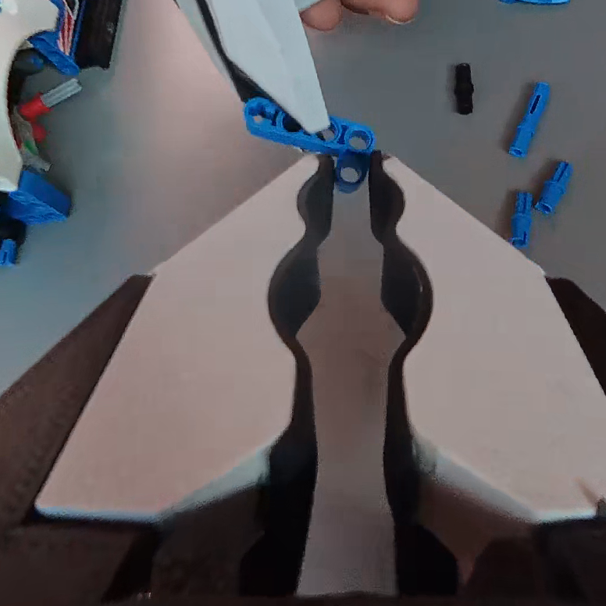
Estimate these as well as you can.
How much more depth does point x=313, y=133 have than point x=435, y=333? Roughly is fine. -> 54 mm
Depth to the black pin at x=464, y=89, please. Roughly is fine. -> 182 mm
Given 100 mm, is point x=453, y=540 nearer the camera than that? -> Yes
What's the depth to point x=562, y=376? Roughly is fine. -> 79 mm
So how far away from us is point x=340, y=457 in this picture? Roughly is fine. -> 171 mm
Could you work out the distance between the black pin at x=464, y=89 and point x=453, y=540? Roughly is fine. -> 145 mm
